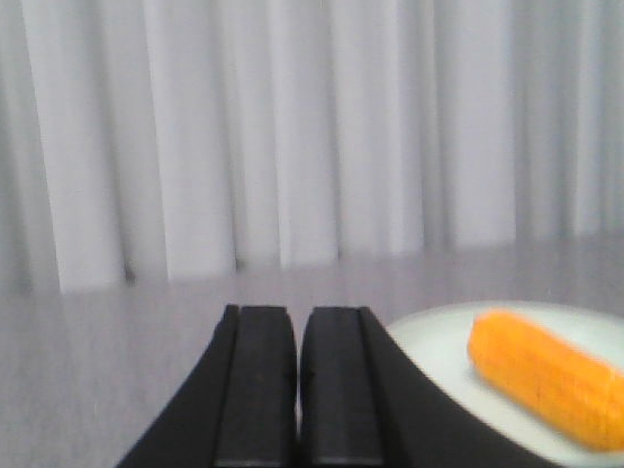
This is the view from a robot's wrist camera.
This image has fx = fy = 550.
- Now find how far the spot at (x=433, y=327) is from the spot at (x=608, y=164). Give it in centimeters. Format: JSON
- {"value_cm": 48}
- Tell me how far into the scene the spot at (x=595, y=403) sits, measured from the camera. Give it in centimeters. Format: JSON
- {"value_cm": 30}
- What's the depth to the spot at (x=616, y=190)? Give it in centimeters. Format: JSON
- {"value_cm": 78}
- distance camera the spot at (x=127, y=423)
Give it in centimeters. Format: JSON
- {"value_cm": 37}
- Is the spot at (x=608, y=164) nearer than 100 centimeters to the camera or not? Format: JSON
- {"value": true}
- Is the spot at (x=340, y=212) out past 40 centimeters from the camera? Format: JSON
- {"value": true}
